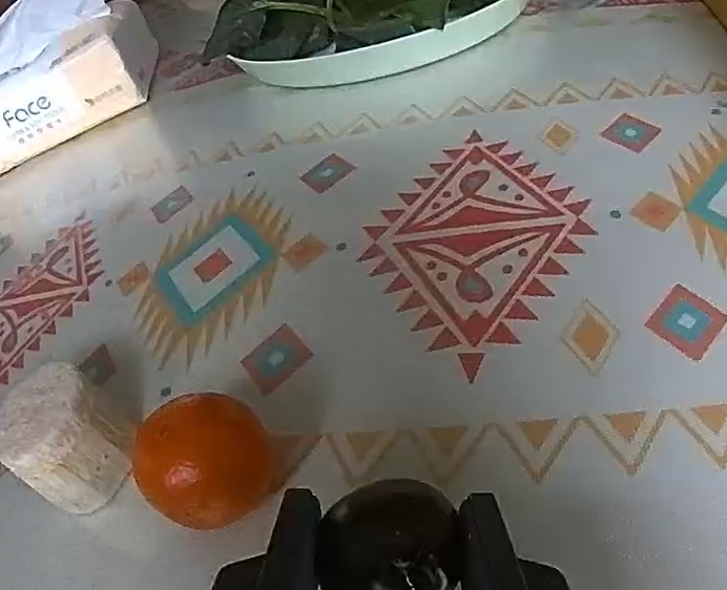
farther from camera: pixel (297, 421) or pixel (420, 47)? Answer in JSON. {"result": "pixel (420, 47)"}
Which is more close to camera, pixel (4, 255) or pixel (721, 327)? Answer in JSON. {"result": "pixel (721, 327)"}
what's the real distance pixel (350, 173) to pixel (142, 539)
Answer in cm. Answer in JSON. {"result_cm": 15}
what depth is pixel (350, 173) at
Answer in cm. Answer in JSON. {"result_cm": 24}
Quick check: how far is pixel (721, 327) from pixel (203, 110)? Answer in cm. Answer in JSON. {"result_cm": 27}
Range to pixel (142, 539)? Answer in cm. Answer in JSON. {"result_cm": 15}
